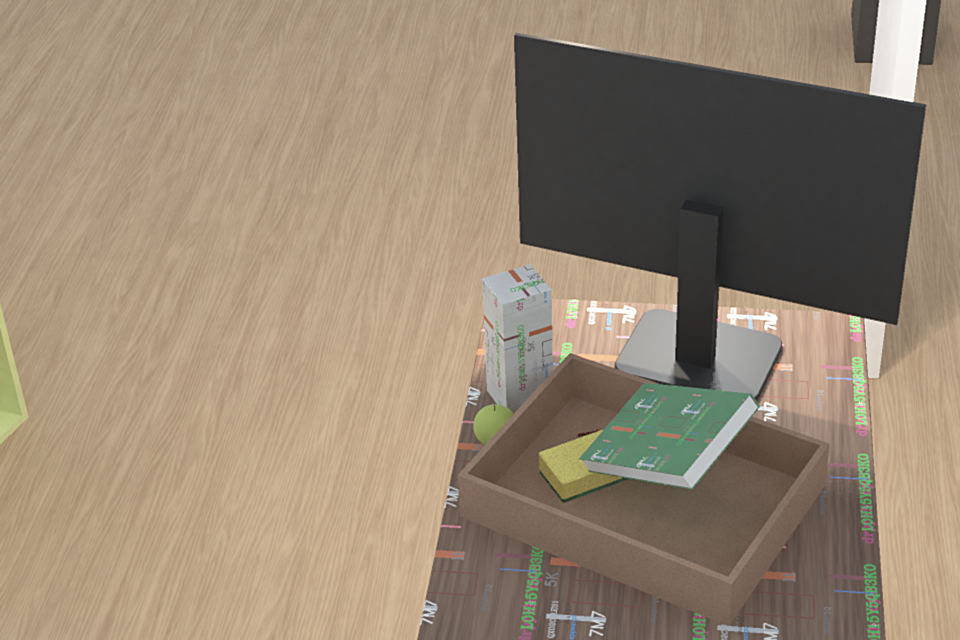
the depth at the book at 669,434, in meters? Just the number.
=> 2.33
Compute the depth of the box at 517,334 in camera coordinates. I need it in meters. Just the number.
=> 2.51
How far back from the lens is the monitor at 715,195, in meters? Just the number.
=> 2.49
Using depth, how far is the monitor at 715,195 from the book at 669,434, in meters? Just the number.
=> 0.37
